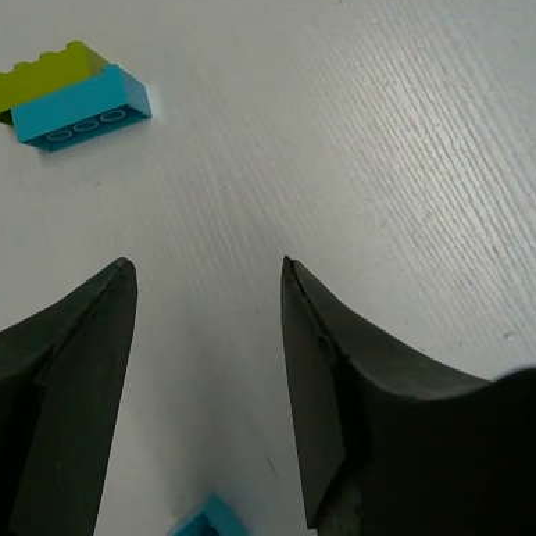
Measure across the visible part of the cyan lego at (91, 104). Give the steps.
Real size: about 6.9 cm
Opposite edges: (16, 131), (143, 86)
Apparent size = sqrt((143 - 16)^2 + (131 - 86)^2) = 135 px
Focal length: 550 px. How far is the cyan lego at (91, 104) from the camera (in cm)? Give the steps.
Distance from the camera = focal length * real size / apparent size = 550 * 6.9 / 135 = 28.1 cm
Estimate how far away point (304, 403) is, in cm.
10.2
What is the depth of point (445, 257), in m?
0.255
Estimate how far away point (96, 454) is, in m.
0.107
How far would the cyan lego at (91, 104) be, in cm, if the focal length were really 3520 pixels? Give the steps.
Distance from the camera = focal length * real size / apparent size = 3520 * 6.9 / 135 = 179.9 cm
